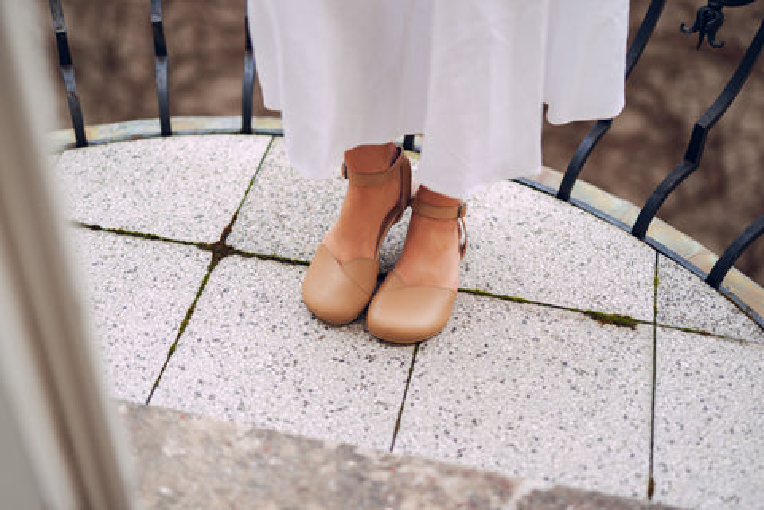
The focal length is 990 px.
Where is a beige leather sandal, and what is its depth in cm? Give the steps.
Location: (360, 273)
Edge pixels: (322, 319), (403, 152)
Apparent size = √((403 - 322)² + (319 - 152)²) = 186 px
Actual size ≈ 20.1 cm
Distance = focal length × actual size / apparent size = 990 × 20.1 / 186 = 107.0 cm
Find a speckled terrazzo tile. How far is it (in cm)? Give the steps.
Location: (282, 362)
Edge pixels: (190, 327), (397, 404)
Apparent size = √((397 - 190)² + (404 - 327)²) = 221 px
Actual size ≈ 23.1 cm
Distance = focal length × actual size / apparent size = 990 × 23.1 / 221 = 103.5 cm
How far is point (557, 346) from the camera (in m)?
1.075
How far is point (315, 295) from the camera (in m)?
1.062
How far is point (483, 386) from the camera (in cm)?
103.0
